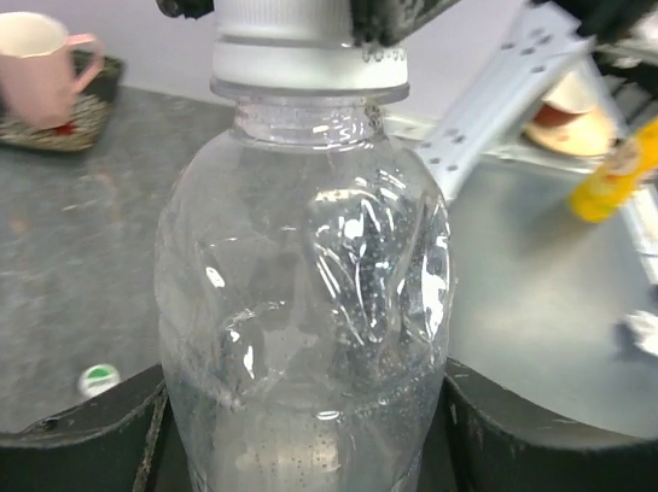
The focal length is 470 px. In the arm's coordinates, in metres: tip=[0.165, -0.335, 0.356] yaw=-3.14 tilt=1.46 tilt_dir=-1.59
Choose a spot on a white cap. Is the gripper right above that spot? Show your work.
White cap: at (285, 29)
Spot straight below the gripper: (309, 330)
Error right in the picture ≈ -0.022 m
Error up in the picture ≈ -0.006 m (as if seen from straight overhead; perspective puts the point's pixel above the landing spot)
Picture right, in the arm's axes = (cos(yaw), sin(yaw)) = (cos(-3.14), sin(-3.14)) = (-1.000, -0.002)
Picture up, in the arm's axes = (-sin(yaw), cos(yaw)) = (0.002, -1.000)
Move = error right * picture right + error up * picture up = -0.022 * (-1.000, -0.002) + (-0.006) * (0.002, -1.000) = (0.022, 0.006) m
Target = tip + move = (0.165, -0.335) + (0.022, 0.006) = (0.187, -0.329) m
Distance to move = sqrt(0.022^2 + 0.006^2) = 0.023 m
Lined up (within 0.02 m)? 0.023 >= 0.02, so no
